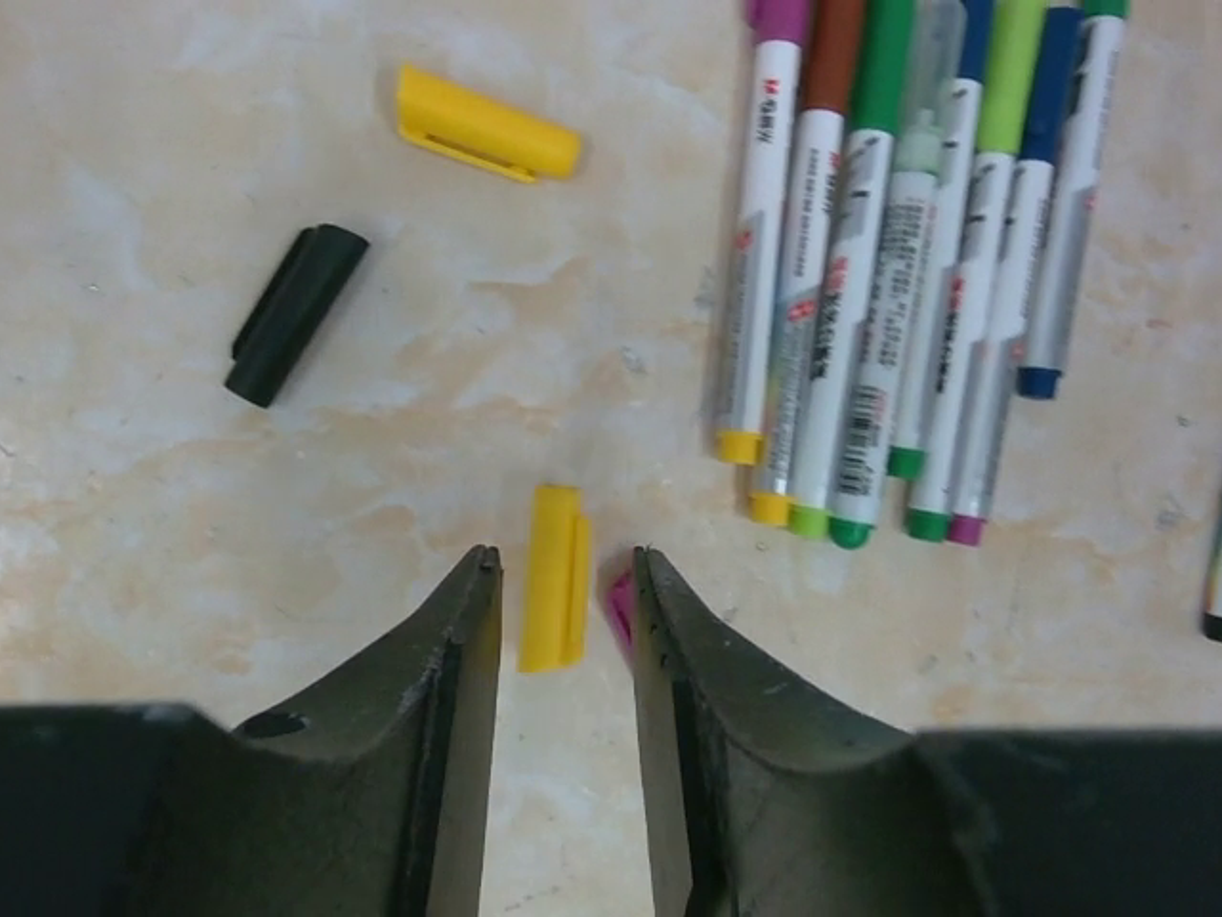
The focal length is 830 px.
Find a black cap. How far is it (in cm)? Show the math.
Location: (294, 314)
Opposite edges: (238, 393), (341, 228)
Span in pixels = sqrt((341 - 238)^2 + (393 - 228)^2) = 195 px
True span: about 4.0 cm
Depth = focal length * true span / span in pixels = 830 * 4.0 / 195 = 17.0 cm
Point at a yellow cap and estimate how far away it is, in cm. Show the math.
Location: (484, 127)
Opposite edges: (395, 97), (576, 170)
Span in pixels = sqrt((576 - 395)^2 + (170 - 97)^2) = 195 px
True span: about 4.1 cm
Depth = focal length * true span / span in pixels = 830 * 4.1 / 195 = 17.5 cm
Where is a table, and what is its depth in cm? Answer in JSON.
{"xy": [29, 497], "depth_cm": 17.1}
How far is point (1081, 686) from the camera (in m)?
0.232
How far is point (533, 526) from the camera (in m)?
0.194
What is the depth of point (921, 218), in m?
0.199
